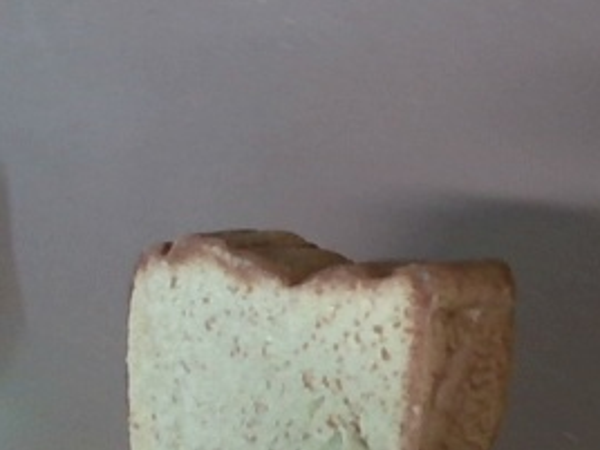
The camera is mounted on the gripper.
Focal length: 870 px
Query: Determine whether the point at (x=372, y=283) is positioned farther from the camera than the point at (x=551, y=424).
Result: No
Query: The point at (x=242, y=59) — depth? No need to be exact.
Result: 39 cm
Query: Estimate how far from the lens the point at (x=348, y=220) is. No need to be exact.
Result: 37 cm
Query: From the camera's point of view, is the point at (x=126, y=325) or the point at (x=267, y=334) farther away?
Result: The point at (x=126, y=325)
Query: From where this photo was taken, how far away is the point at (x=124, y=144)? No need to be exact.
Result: 48 cm
